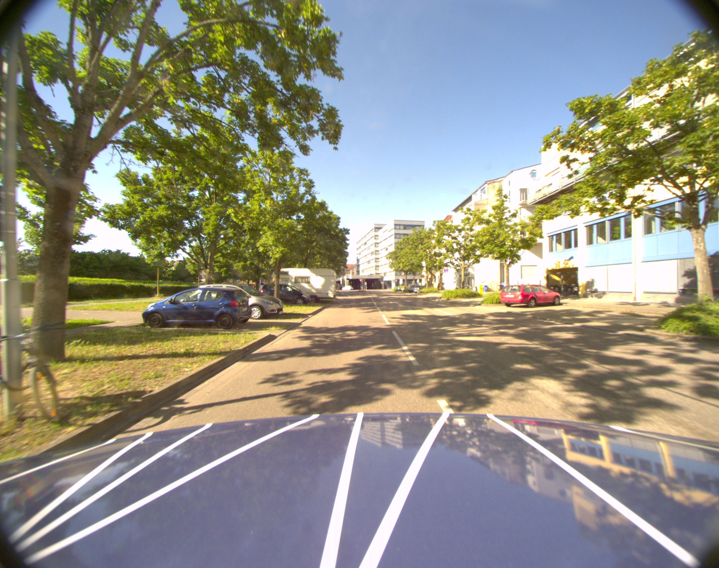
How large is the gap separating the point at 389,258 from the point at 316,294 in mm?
45479

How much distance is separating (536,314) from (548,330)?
16.2 ft

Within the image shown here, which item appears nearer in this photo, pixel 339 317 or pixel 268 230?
pixel 339 317

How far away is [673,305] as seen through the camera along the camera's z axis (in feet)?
46.7

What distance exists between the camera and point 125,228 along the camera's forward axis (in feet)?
50.6

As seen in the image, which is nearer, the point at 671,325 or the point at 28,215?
the point at 671,325

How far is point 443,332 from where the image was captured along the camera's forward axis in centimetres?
862

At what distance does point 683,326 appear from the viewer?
6944 millimetres

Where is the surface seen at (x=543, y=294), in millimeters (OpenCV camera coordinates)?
(11273, 506, 15578)

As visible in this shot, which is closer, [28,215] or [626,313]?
[626,313]

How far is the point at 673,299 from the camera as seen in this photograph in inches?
563

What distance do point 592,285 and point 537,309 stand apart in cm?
864

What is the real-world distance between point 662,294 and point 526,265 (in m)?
23.7

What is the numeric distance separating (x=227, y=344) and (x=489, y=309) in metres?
15.2

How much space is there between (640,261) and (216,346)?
937 inches

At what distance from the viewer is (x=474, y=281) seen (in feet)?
135

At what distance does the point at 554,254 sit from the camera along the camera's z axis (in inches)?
920

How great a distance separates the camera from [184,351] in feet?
20.1

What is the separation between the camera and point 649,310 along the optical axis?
12788 millimetres

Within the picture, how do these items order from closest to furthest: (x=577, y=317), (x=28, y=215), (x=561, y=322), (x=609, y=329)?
(x=609, y=329) → (x=561, y=322) → (x=577, y=317) → (x=28, y=215)

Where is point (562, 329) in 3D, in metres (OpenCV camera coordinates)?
(7.37, 1.57, 9.21)

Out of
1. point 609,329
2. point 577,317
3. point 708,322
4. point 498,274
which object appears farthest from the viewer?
point 498,274

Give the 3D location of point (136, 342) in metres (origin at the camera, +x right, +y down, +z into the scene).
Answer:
(-6.06, 1.49, 6.83)
